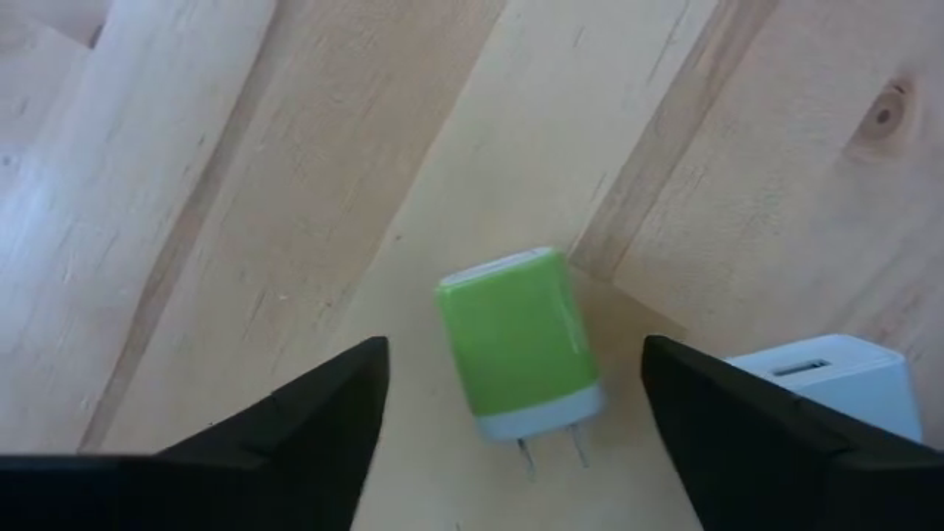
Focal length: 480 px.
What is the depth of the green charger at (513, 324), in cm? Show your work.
True size ≈ 3.6 cm
Endpoints: (495, 261), (545, 431)
Apparent size = √((545 − 495)² + (431 − 261)²) = 177 px
Distance from the camera = focal length × true size / apparent size = 480 × 3.6 / 177 = 9.8 cm
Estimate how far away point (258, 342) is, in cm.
12.7
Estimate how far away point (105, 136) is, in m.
0.122
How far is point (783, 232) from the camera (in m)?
0.117
